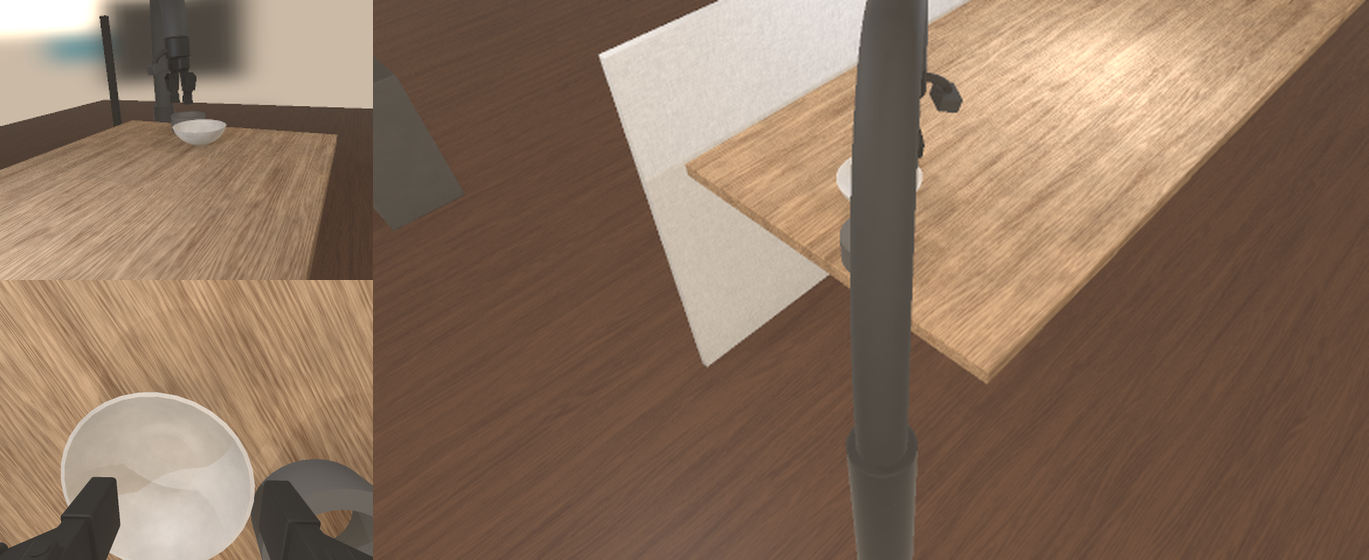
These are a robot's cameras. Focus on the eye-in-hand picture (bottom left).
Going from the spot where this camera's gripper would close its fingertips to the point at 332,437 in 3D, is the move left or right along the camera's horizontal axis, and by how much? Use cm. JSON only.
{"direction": "right", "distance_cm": 12.3}

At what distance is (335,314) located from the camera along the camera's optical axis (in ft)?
0.553

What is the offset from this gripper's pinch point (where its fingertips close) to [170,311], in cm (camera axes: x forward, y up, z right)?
(8.2, 12.2, -1.4)

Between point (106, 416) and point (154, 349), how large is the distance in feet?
0.221

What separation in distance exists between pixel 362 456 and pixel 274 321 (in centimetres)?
13.8

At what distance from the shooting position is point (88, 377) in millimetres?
198

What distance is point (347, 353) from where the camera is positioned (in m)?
0.175

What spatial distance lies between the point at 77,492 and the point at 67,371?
0.341 feet

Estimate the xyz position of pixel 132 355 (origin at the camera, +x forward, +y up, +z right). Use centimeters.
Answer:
(19.0, 5.5, -4.6)

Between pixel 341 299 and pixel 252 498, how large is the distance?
6.31 inches

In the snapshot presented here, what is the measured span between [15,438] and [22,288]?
0.136m

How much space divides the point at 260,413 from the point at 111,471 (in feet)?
0.472

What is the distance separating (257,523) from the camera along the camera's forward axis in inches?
7.46

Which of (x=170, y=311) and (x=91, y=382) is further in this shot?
(x=91, y=382)

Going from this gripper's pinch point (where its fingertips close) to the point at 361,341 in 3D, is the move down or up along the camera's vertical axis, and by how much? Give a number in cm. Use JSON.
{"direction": "up", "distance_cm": 9.6}

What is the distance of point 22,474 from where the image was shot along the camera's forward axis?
0.757ft

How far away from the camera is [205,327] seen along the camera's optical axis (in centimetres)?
17.9

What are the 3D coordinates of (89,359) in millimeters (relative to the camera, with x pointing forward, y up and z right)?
(194, 53, -84)

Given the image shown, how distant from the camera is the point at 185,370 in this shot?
0.189 m

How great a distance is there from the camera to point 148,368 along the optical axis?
0.628 feet

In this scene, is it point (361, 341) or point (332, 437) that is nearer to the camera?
point (361, 341)

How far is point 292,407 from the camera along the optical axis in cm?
18.9

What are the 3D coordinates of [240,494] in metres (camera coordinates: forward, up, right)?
(0.176, -0.058, 0.042)

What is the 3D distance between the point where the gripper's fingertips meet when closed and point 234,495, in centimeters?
9.8
